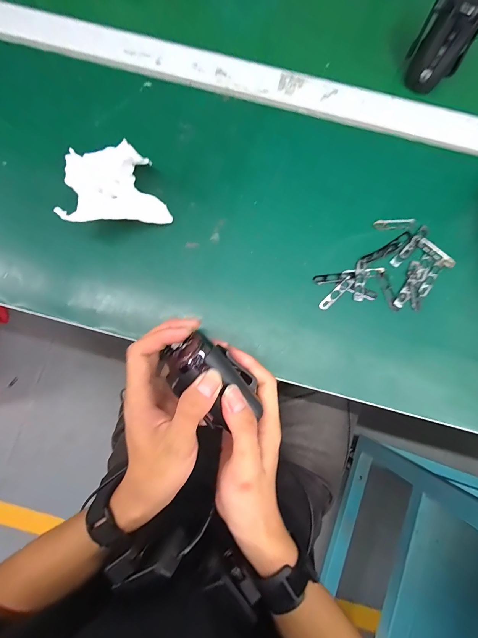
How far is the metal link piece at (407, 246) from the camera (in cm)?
32.1
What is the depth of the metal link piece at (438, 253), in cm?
32.1
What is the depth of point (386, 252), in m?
0.32
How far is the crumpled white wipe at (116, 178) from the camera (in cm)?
30.5
